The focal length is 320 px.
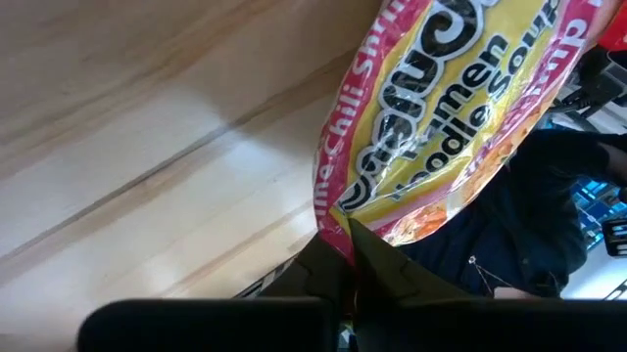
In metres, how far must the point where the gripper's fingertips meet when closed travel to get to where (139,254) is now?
0.079

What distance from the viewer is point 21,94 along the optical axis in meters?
0.060

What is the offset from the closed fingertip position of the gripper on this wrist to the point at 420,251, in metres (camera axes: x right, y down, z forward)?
(0.238, 0.153, 0.636)

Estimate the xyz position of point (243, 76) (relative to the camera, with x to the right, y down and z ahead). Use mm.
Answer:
(-20, -28, 86)

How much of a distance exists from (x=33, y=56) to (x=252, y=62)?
0.045 meters

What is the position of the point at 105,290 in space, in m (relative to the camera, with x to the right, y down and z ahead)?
(-0.084, 0.045, 0.126)

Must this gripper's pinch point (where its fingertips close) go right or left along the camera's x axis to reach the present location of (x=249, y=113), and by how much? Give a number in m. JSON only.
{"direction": "left", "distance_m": 0.031}

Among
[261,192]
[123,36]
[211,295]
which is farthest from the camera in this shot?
[211,295]

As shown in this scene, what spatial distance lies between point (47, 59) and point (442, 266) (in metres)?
0.775

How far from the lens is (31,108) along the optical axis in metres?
0.063

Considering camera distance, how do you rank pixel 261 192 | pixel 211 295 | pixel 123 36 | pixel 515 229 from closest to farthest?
pixel 123 36 → pixel 261 192 → pixel 211 295 → pixel 515 229

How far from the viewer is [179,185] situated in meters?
0.104

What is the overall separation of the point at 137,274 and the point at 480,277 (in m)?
0.741

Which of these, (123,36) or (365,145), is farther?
(365,145)

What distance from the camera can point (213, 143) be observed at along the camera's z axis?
0.099m

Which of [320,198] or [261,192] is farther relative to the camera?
[261,192]

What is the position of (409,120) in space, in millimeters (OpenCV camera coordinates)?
(26, -16, 87)

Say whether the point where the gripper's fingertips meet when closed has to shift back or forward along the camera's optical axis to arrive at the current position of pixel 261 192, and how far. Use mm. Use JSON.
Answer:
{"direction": "forward", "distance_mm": 27}

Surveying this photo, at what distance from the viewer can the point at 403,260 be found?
2.93 inches

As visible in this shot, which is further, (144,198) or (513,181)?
(513,181)

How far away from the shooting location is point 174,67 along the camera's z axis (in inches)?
2.89

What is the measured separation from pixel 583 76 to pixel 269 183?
0.951 ft

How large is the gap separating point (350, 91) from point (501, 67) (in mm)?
41

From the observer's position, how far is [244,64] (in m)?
0.084

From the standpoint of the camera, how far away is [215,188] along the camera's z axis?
11.7 centimetres

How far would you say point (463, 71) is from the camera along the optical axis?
8.3cm

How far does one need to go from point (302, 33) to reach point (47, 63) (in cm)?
5.7
